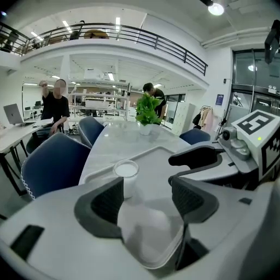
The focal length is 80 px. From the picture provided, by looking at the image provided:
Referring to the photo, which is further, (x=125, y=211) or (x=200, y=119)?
(x=200, y=119)

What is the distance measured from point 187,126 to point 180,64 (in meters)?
2.912

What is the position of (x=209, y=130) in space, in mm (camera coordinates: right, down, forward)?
(2780, -382, 2673)

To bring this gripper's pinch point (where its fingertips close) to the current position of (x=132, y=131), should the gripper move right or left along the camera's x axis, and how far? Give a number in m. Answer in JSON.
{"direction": "left", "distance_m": 0.087}

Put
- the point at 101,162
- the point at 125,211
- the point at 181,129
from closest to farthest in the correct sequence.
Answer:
the point at 125,211 < the point at 101,162 < the point at 181,129

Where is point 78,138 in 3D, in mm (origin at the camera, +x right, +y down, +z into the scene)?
(-1721, -32, 2062)

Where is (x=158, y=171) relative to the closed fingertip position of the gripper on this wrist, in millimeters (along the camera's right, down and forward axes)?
(50, 73, 193)

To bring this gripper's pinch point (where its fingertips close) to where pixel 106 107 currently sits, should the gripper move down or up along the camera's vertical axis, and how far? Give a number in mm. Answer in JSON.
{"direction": "up", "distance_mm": 1058}

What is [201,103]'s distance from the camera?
308.9 cm

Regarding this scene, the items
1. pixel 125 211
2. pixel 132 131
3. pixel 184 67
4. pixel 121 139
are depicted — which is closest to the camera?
pixel 125 211

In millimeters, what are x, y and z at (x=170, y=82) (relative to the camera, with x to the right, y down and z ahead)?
(1708, -3288, 3946)

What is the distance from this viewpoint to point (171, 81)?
12.156 ft

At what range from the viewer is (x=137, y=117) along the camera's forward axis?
0.608 m

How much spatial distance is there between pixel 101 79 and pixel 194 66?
3.766 meters

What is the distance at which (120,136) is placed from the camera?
1.889 ft

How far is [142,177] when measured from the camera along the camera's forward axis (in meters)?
0.273

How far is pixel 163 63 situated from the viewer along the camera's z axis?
6.663ft

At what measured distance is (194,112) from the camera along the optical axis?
3543mm

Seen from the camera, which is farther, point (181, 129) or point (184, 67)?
point (181, 129)

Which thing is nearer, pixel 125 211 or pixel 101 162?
pixel 125 211

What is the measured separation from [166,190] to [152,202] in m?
0.065

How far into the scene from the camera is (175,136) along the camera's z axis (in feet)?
2.507

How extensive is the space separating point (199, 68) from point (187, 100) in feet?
5.902

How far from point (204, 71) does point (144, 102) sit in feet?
15.204

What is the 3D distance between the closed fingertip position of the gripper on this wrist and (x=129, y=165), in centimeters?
8.5

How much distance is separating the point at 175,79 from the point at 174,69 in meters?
1.362

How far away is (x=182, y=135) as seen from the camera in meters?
1.028
